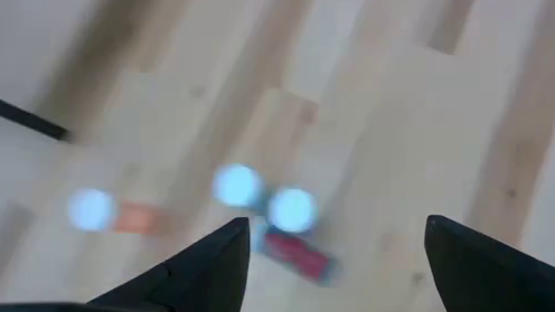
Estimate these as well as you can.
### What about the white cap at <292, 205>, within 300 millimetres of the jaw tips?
yes

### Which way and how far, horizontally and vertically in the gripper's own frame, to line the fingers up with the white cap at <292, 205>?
left: 18 millimetres, then down: 39 millimetres

